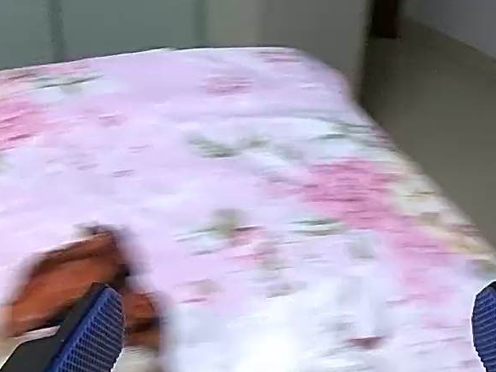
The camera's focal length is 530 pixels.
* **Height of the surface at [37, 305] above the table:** 0.068 metres
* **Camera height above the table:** 0.223 metres
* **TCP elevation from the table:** 0.120 metres
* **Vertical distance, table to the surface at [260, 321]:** 0.000 metres
